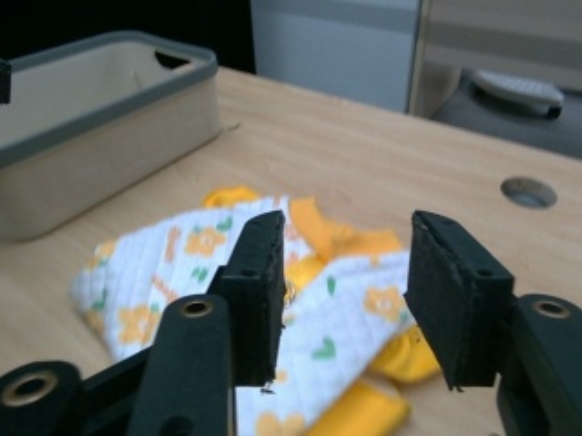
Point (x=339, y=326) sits 22.7 cm from the camera.
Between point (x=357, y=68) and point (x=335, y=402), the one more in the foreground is point (x=335, y=402).
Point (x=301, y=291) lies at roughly 26.3 cm from the camera.
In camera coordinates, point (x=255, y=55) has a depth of 163.6 cm.
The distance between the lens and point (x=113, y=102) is 34.7 cm.
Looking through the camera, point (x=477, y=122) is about 154.0 cm away.
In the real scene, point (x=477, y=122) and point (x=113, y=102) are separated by 152.2 cm, point to point.
